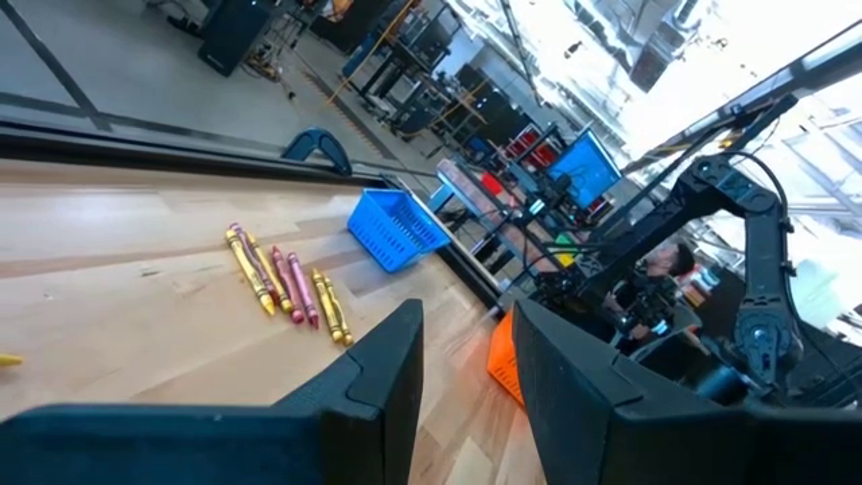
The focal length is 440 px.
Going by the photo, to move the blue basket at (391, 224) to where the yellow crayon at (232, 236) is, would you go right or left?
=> left
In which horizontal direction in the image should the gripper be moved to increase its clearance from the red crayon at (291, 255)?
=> right
